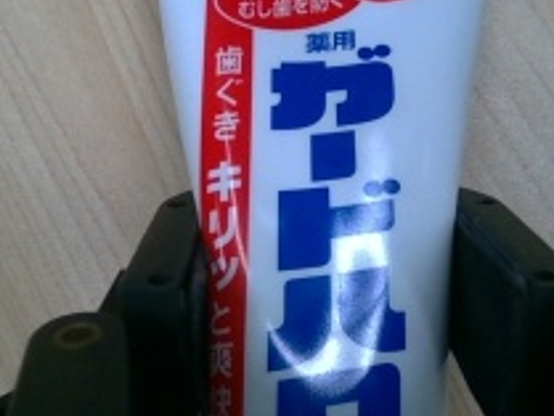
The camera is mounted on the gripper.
distance from camera to the point at <43, 125>?
11.2 centimetres.
Is it the point at <534, 295> or the point at <144, 194> that's closer to the camera?
The point at <534, 295>.
Quick sanity check: the point at <290, 112> more than 4 centimetres out from the camera? Write 1 for yes and 0 for no.
1
